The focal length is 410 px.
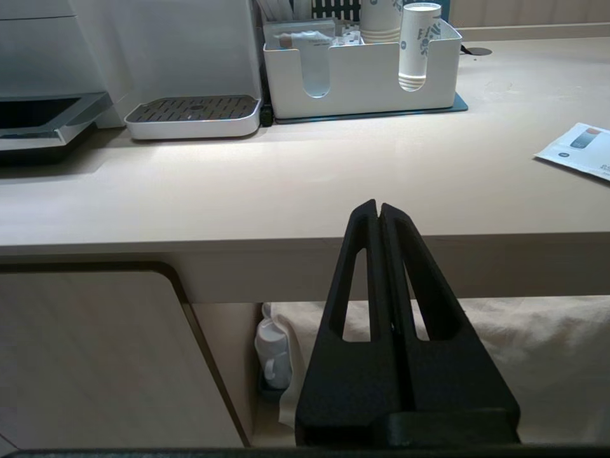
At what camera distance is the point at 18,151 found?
1.791 feet

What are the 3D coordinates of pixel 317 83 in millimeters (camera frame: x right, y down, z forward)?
(19, -209, 599)

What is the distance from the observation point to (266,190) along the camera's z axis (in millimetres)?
488

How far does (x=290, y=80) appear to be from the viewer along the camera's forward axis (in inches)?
23.48

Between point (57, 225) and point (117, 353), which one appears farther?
point (117, 353)

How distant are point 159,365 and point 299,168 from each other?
0.322 m

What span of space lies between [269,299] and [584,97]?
1.920 ft

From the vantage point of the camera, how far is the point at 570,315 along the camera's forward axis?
65.6 centimetres

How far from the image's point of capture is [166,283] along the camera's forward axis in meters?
0.458

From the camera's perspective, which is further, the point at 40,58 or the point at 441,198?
the point at 40,58

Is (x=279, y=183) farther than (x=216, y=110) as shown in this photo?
No

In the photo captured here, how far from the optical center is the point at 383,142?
1.832 ft

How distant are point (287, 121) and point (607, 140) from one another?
1.438ft

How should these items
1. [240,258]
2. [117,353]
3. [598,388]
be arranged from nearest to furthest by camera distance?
[240,258], [117,353], [598,388]

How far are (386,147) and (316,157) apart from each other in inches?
3.72

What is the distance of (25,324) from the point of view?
534 millimetres

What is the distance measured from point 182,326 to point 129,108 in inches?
13.82

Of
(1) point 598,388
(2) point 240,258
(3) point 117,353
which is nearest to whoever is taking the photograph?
(2) point 240,258

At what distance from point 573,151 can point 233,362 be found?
568mm

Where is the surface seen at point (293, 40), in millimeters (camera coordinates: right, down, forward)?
(-15, -260, 575)

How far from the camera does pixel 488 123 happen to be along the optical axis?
1.894 feet

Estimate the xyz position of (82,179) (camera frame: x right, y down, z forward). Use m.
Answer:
(-0.280, -0.063, 0.548)

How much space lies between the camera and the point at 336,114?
625 millimetres
